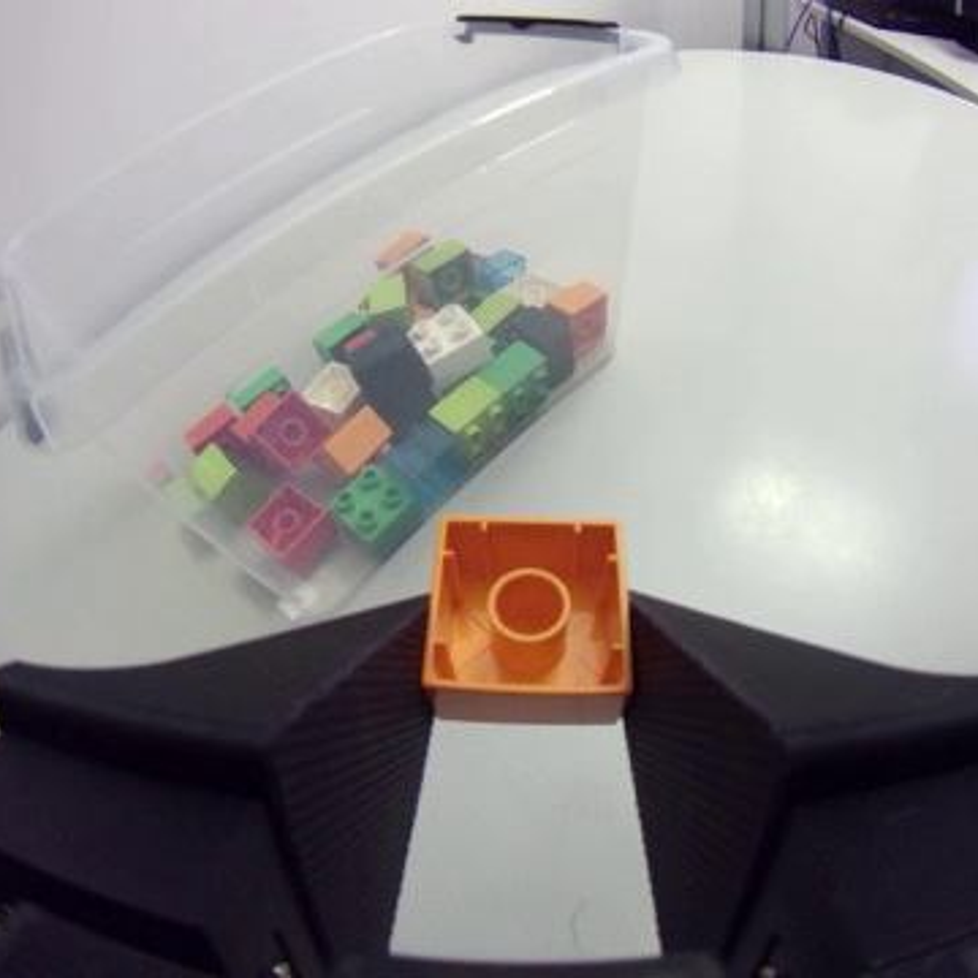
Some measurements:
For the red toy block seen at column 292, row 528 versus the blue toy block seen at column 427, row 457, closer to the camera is the red toy block.
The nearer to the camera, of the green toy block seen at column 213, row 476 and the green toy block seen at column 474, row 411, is the green toy block seen at column 213, row 476.
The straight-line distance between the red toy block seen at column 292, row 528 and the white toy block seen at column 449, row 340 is 3.8 inches.
